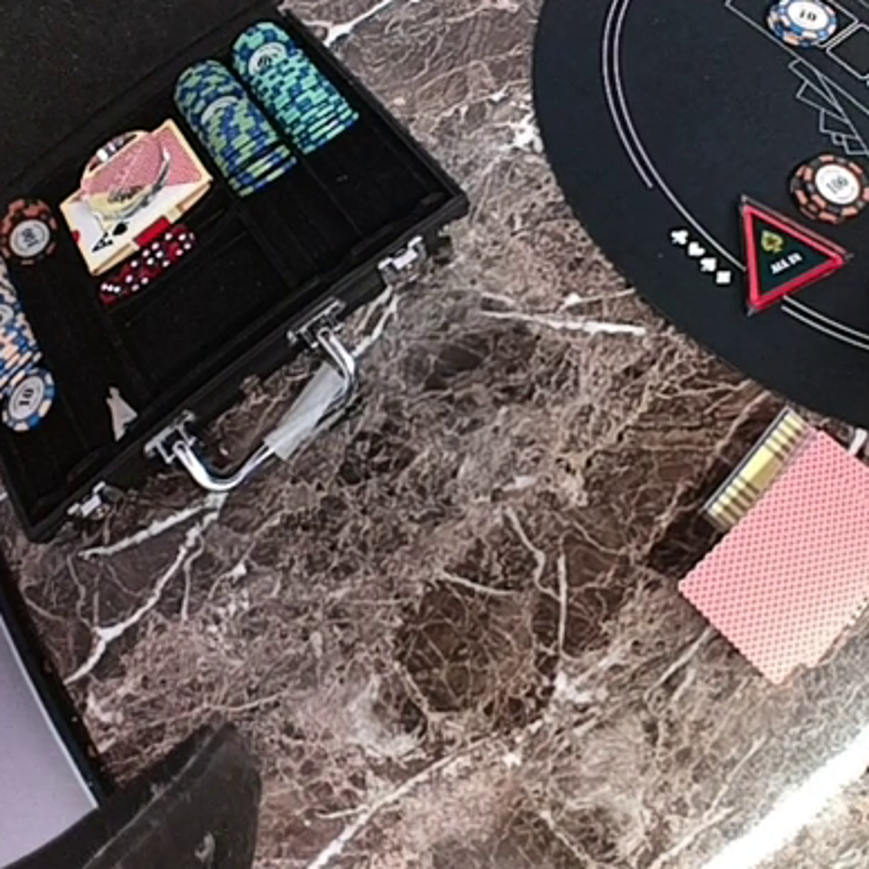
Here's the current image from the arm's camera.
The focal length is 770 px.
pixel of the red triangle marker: (789, 251)
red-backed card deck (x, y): (800, 554)
